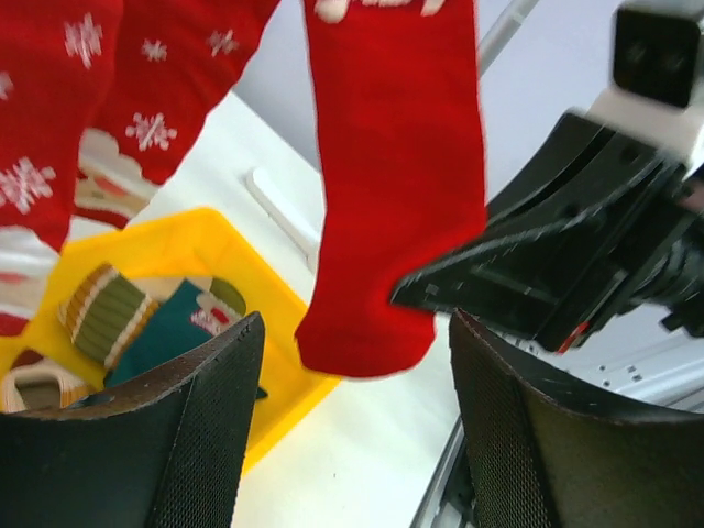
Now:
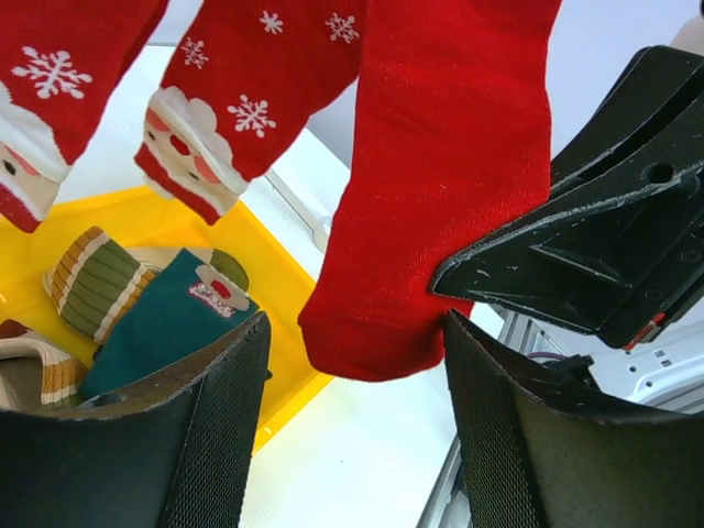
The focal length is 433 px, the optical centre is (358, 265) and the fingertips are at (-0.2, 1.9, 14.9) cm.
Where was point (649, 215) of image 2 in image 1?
[570, 243]
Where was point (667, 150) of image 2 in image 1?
[576, 193]
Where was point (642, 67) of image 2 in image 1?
[560, 131]
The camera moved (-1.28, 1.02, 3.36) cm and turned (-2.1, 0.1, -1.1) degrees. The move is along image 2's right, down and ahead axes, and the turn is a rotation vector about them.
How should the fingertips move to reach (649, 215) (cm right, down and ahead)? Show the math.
Match in image 1: (570, 243)
Lens distortion: small
Without the rotation = (570, 243) rotated by (2.1, -0.1, 1.1) degrees = (570, 231)
Disparity in x = 570 − 649 = -79 px
Pixels from centre = 570 − 358 = 212 px
Depth = (focal length × move right − pixels from centre × move ahead) ÷ disparity = (433 × (-1.28) − 212 × 3.36) ÷ (-79) = (-554.24 − 712.32) ÷ (-79) = -1266.56 ÷ (-79) = 16.0 cm
Right of the camera ≈ 10.9 cm
Down from the camera ≈ -1.9 cm
Offset = (right, down, depth) − fingertips = (10.9, -1.9, 16.0) − (-0.2, 1.9, 14.9) = (11.1, -3.8, 1.1) cm
Between the fingers? no
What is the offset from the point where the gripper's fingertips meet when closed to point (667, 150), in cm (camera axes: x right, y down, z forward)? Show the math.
Match in image 1: (576, 193)
Lens distortion: small
Without the rotation = (576, 193) rotated by (2.1, -0.1, 1.1) degrees = (578, 181)
Disparity in x = 578 − 667 = -89 px
Pixels from centre = 578 − 358 = 220 px
Depth = (focal length × move right − pixels from centre × move ahead) ÷ disparity = (433 × (-1.28) − 220 × 3.36) ÷ (-89) = (-554.24 − 739.2) ÷ (-89) = -1293.44 ÷ (-89) = 14.5 cm
Right of the camera ≈ 10.5 cm
Down from the camera ≈ -3.9 cm
Offset = (right, down, depth) − fingertips = (10.5, -3.9, 14.5) − (-0.2, 1.9, 14.9) = (10.7, -5.8, -0.4) cm
Between the fingers? no
